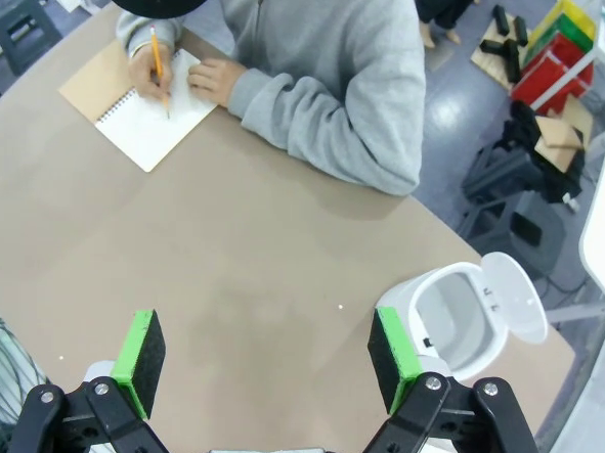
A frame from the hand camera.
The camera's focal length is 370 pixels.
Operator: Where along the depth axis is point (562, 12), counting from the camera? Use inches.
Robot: That's 63 in.
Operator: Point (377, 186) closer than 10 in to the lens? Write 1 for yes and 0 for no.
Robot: 0
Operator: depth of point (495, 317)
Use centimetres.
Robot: 41 cm.
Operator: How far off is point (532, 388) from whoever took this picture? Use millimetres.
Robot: Depth: 519 mm.
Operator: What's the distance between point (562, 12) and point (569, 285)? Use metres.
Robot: Around 1.63 m, point to point.
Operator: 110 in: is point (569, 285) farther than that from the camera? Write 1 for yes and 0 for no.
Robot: 0
